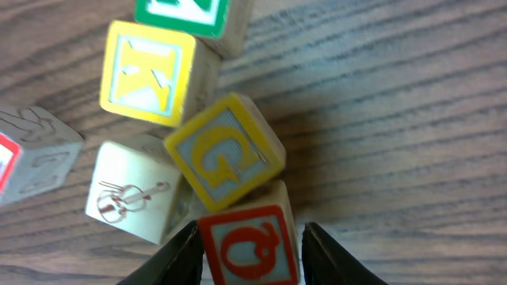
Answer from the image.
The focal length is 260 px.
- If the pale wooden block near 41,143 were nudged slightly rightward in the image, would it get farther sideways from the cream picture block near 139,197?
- No
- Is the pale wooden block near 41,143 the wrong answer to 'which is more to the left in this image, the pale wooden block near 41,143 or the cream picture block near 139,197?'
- No
